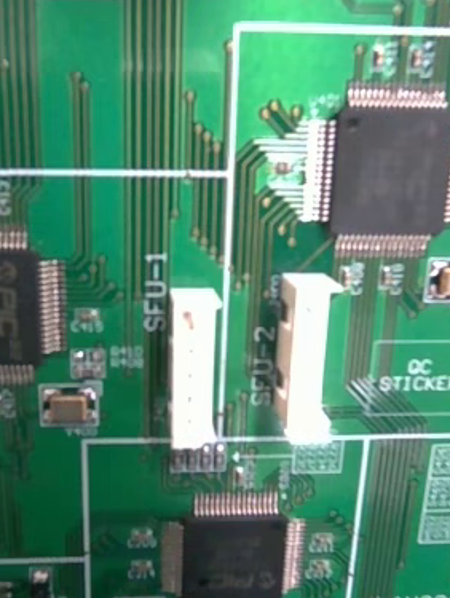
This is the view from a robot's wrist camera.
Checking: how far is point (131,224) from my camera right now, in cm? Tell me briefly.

Along the camera's viewing axis, point (131,224) is 5.1 cm out.

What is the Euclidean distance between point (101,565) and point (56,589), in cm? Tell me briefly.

Point (101,565) and point (56,589) sit about 0.5 cm from each other.

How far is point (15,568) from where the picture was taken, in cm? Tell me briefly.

Looking through the camera, point (15,568) is about 5.7 cm away.

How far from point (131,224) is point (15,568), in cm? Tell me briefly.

Measured in 3D, the distance from point (15,568) to point (131,224) is 3.5 cm.

